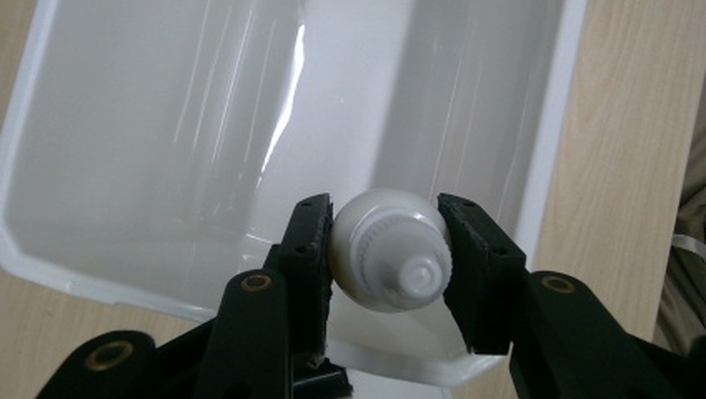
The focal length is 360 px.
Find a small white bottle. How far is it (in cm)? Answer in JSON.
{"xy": [388, 250], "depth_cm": 8.1}
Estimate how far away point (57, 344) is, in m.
0.248
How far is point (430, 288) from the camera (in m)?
0.077
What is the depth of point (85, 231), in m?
0.152
